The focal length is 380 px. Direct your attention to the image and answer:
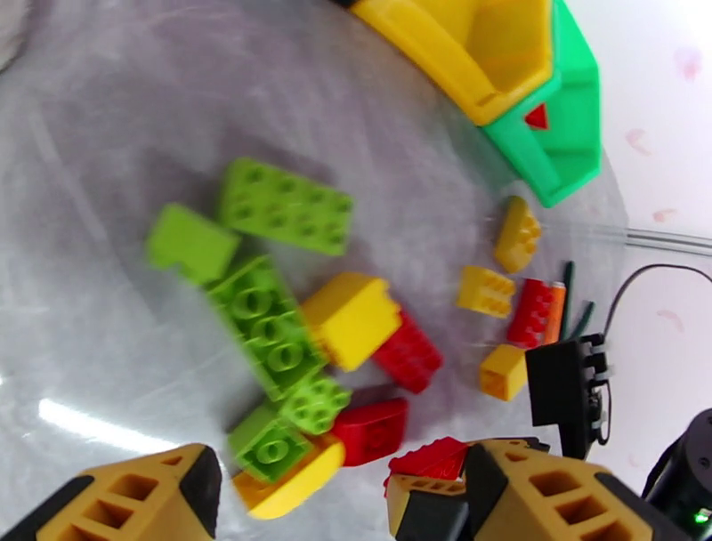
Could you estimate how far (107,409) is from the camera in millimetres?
143

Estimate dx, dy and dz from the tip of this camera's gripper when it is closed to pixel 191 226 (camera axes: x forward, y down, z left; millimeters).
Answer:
(42, -68, 60)

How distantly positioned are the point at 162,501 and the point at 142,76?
16.8cm

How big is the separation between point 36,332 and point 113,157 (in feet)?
0.285

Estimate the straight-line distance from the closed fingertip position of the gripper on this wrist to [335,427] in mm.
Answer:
122

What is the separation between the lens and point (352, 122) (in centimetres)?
20.3

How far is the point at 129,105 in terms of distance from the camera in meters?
0.133

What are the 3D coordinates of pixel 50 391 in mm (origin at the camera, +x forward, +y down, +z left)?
(125, 53, 139)

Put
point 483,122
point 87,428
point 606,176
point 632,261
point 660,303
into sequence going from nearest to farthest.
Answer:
point 87,428, point 483,122, point 606,176, point 660,303, point 632,261

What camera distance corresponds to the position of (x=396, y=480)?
197 mm

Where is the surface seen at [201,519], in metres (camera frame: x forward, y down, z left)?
(0.073, 0.060, 0.036)

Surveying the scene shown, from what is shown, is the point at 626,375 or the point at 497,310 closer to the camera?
the point at 497,310

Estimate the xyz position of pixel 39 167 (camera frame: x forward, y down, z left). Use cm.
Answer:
(11.3, -4.8, 13.4)

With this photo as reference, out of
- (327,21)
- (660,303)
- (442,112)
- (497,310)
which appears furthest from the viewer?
(660,303)

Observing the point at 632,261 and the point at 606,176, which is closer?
the point at 606,176

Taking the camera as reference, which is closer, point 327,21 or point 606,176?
point 327,21

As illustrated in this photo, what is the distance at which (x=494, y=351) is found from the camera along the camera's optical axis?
316mm

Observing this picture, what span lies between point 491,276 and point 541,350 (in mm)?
108

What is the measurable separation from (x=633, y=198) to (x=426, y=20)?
65.4 cm

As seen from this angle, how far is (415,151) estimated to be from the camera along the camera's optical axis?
23.3cm

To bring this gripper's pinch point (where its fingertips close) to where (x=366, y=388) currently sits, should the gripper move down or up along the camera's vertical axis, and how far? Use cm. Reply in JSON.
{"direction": "down", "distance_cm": 2.2}

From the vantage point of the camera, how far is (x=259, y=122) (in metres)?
0.172

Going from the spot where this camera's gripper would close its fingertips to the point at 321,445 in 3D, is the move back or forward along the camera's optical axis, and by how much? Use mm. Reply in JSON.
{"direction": "forward", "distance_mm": 98}

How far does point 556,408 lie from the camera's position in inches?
6.03

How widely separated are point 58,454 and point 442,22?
379 mm

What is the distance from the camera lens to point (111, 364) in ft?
0.474

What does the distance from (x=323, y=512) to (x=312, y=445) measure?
0.284 ft
